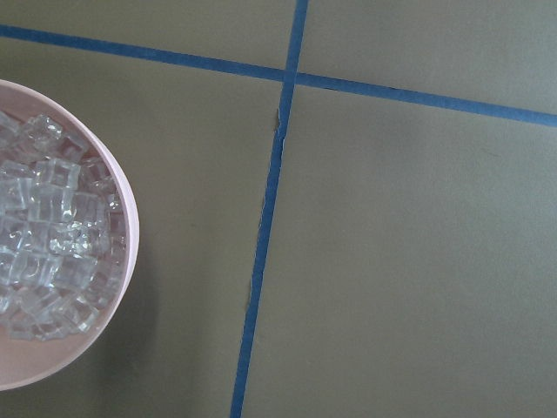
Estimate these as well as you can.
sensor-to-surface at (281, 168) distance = 0.348 m
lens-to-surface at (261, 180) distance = 0.348 m
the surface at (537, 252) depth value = 0.354 m
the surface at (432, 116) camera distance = 0.347 m
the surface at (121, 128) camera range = 0.344 m
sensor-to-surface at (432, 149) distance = 0.348 m
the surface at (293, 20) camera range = 0.342 m
